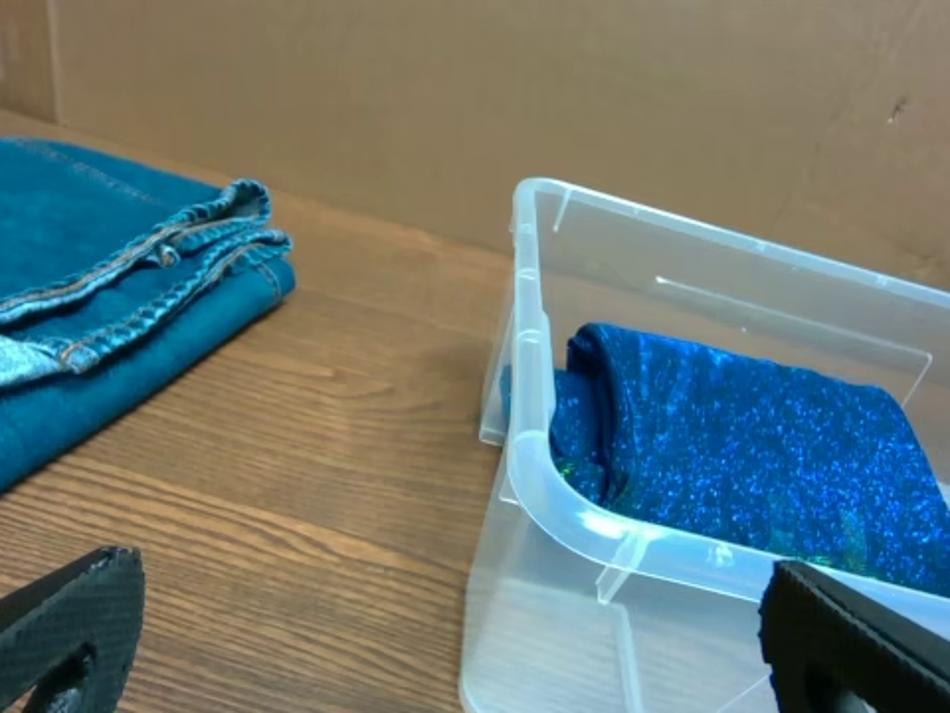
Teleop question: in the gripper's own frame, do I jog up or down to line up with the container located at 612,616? It's down.
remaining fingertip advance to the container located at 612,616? Looks like 6.1 centimeters.
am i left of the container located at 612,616 Yes.
